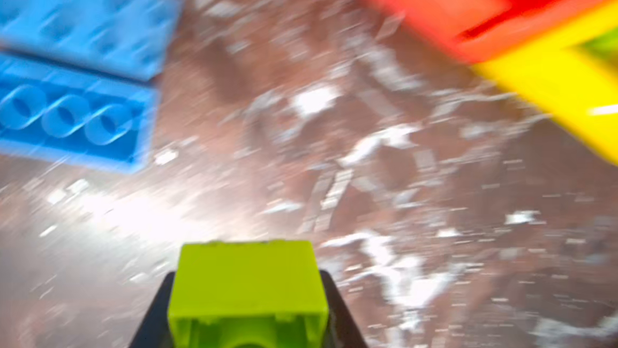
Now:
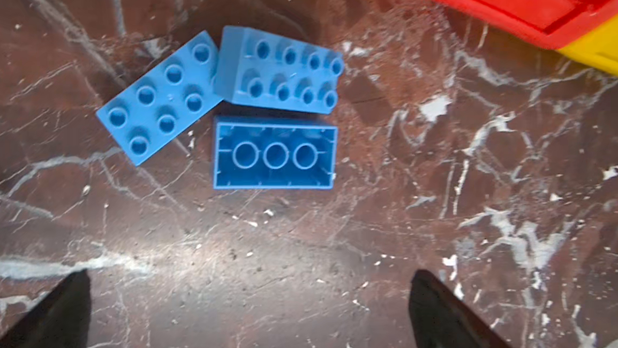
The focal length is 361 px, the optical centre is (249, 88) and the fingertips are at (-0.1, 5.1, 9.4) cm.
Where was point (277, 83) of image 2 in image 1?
[63, 19]
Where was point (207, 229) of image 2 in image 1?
out of view
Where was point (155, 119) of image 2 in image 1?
out of view
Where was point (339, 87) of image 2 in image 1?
[183, 49]
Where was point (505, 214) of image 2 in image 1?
[384, 241]
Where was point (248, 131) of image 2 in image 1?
[26, 76]
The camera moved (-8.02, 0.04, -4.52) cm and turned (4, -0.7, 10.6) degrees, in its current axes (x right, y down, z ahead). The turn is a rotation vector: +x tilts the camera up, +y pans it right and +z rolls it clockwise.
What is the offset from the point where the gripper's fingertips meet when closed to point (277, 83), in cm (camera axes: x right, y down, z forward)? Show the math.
In image 1: (63, 19)
Lens distortion: small
Without the rotation = (63, 19) rotated by (-4, 0.7, -10.6) degrees = (63, 79)
Parallax in x = 63 − 277 = -214 px
Pixels from centre = 63 − 249 = -186 px
Depth = (focal length × move right − pixels from centre × move ahead) ÷ parallax = (361 × (-8.02) − (-186) × (-4.52)) ÷ (-214) = (-2895.22 − 840.72) ÷ (-214) = -3735.94 ÷ (-214) = 17.5 cm
Right of the camera = (x − centre x) × depth ÷ focal length = (277 − 249) × 17.5 ÷ 361 = 1.4 cm
Down from the camera = (y − centre y) × depth ÷ focal length = (83 − 88) × 17.5 ÷ 361 = -0.2 cm
Offset = (right, down, depth) − fingertips = (1.4, -0.2, 17.5) − (-0.1, 5.1, 9.4) = (1.5, -5.3, 8.1) cm
Would the fingertips close on that exact spot? no
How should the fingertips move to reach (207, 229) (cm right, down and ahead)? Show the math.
In image 1: out of view, so can't triangulate
Depth by eye ≈ 20.7 cm
Right of the camera ≈ -2.4 cm
Down from the camera ≈ 7.6 cm
Offset = (right, down, depth) − fingertips = (-2.4, 7.6, 20.7) − (-0.1, 5.1, 9.4) = (-2.3, 2.5, 11.3) cm
Would the fingertips close on that exact spot? no
